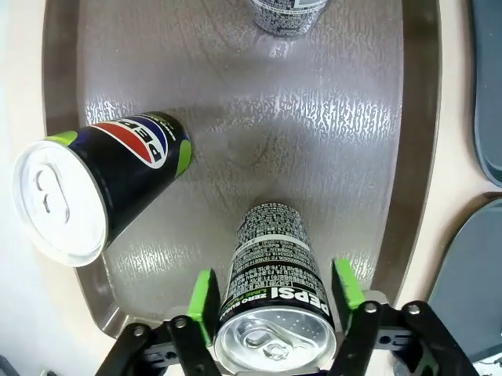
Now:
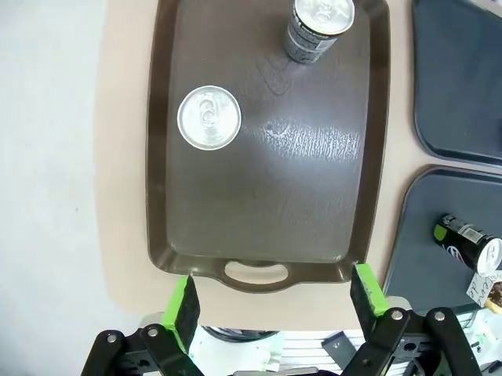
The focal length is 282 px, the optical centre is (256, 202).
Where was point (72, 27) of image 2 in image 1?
out of view
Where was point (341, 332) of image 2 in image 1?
hidden
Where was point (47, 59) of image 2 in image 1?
out of view
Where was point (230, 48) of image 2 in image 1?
[158, 24]
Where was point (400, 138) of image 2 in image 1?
[449, 157]
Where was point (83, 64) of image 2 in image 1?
out of view
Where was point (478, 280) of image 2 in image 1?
out of view
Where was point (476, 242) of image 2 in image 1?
out of view
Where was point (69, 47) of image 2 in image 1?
out of view
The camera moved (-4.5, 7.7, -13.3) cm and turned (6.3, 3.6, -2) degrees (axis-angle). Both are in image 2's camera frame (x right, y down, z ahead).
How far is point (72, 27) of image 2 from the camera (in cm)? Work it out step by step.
Match in image 1: out of view, so can't triangulate
Estimated depth ≈ 28.7 cm
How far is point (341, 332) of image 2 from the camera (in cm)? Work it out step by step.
Match in image 1: hidden, so can't triangulate
Estimated depth ≈ 60.2 cm
